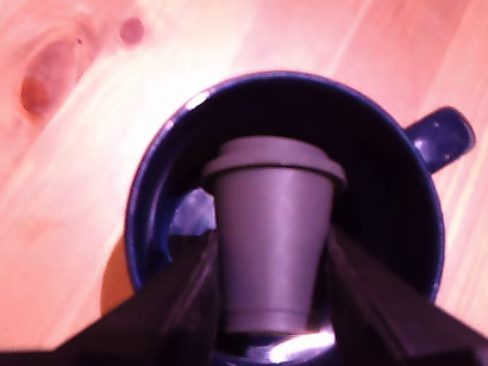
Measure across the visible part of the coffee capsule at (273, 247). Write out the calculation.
Real size ≈ 4.2 cm
Opposite edges: (273, 136), (273, 335)
Size in pixels = 335 − 136 = 199 px
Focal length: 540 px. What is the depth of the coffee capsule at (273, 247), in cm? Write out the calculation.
Depth = focal length × real size / size in pixels = 540 × 4.2 / 199 = 11.4 cm
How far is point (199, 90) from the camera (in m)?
0.239
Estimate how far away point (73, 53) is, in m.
0.235
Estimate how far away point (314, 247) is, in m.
0.118
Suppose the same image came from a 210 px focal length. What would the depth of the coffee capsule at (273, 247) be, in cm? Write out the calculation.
Depth = focal length × real size / size in pixels = 210 × 4.2 / 199 = 4.4 cm
